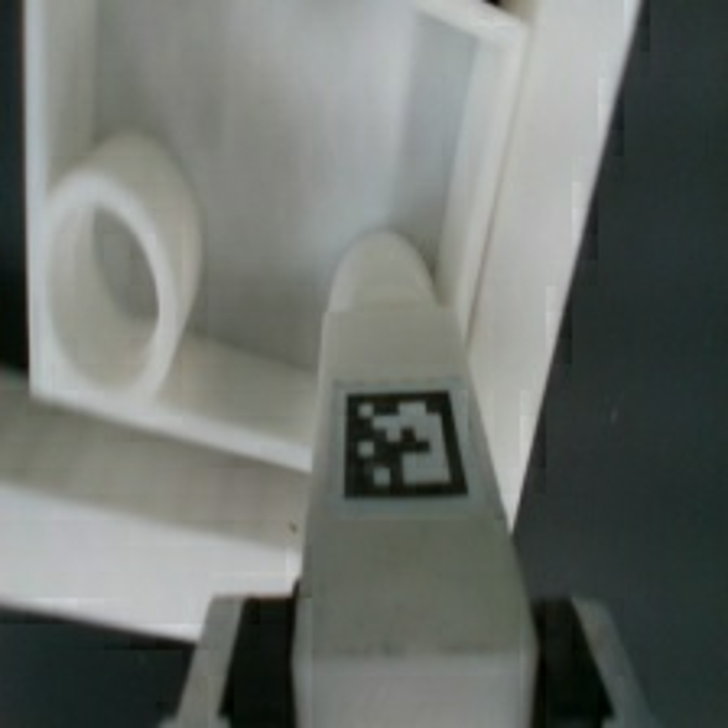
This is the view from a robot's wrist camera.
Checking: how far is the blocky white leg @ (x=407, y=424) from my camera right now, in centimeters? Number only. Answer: 8.6
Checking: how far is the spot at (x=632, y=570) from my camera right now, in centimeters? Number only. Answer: 18.3
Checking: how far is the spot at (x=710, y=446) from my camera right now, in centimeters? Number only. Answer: 17.3
